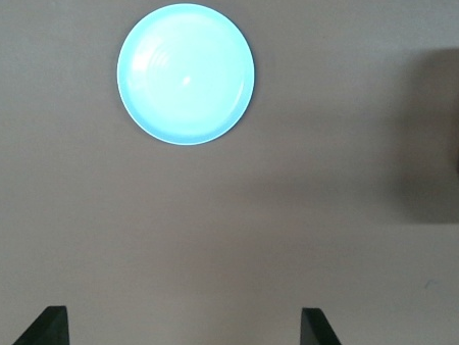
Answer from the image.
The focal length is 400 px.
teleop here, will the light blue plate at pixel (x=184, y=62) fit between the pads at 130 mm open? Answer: Nope
